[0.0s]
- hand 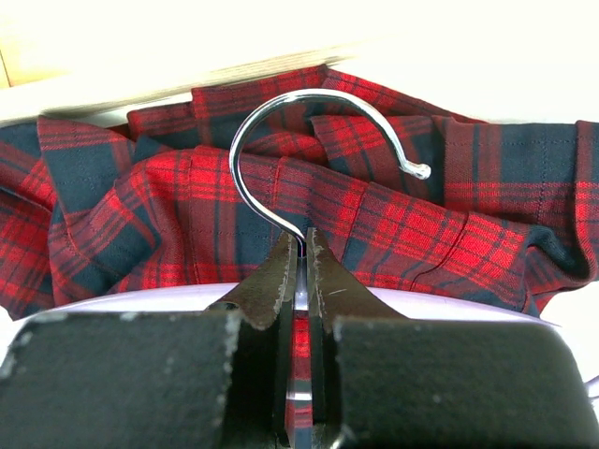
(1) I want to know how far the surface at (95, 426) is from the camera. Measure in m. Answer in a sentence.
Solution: Along the camera's viewing axis, the surface at (95, 426) is 0.034 m out.
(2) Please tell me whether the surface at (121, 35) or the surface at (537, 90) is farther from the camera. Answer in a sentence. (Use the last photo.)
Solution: When the surface at (121, 35) and the surface at (537, 90) are compared by camera distance, the farther is the surface at (121, 35).
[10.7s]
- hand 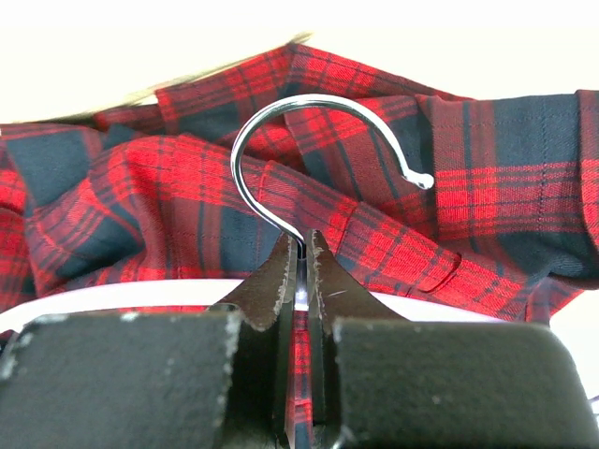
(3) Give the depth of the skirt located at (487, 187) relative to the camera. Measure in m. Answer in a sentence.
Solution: The picture puts the skirt located at (487, 187) at a depth of 0.205 m.
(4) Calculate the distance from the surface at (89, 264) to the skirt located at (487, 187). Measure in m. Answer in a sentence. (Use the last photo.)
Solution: The segment joining the surface at (89, 264) and the skirt located at (487, 187) has a length of 0.251 m.
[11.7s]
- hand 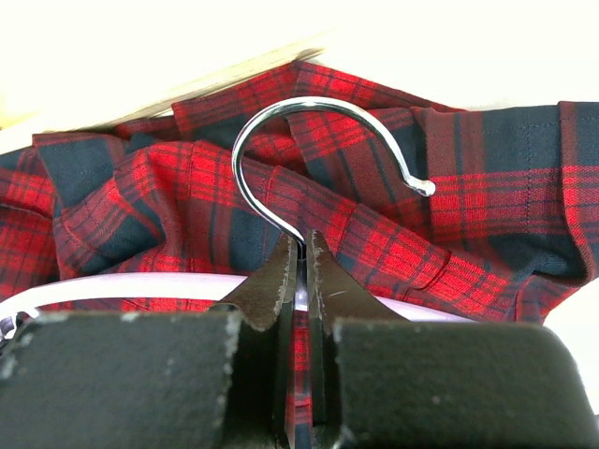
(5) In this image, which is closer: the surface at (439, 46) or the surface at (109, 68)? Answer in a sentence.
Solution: Between the surface at (439, 46) and the surface at (109, 68), the one closer to the camera is the surface at (439, 46).
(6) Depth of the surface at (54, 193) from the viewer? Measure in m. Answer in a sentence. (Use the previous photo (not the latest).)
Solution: Relative to the camera, the surface at (54, 193) sits at a depth of 0.237 m.
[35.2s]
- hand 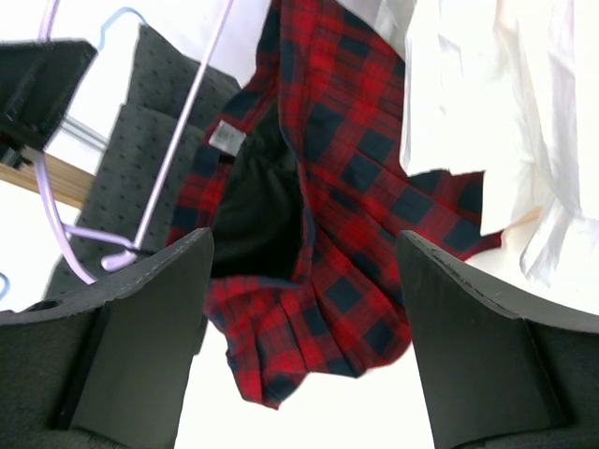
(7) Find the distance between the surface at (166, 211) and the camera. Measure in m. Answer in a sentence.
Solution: The surface at (166, 211) is at a depth of 0.439 m.
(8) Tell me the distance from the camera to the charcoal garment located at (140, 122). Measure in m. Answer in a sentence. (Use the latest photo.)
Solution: The picture puts the charcoal garment located at (140, 122) at a depth of 0.422 m.
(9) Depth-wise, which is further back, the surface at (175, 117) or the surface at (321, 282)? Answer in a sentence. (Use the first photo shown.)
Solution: Out of the surface at (175, 117) and the surface at (321, 282), the one further from the camera is the surface at (175, 117).
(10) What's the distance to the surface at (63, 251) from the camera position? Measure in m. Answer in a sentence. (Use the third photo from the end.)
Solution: Relative to the camera, the surface at (63, 251) sits at a depth of 0.232 m.
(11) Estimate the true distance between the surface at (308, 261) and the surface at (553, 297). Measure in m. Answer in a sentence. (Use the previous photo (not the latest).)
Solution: As the crow flies, the surface at (308, 261) to the surface at (553, 297) is 0.187 m.
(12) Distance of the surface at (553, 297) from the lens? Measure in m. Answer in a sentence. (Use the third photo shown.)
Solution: Relative to the camera, the surface at (553, 297) sits at a depth of 0.221 m.
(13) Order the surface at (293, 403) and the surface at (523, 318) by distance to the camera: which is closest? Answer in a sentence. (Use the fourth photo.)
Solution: The nearer to the camera, of the surface at (293, 403) and the surface at (523, 318), is the surface at (523, 318).
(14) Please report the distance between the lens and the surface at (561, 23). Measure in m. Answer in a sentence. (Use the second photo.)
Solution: Relative to the camera, the surface at (561, 23) sits at a depth of 0.207 m.
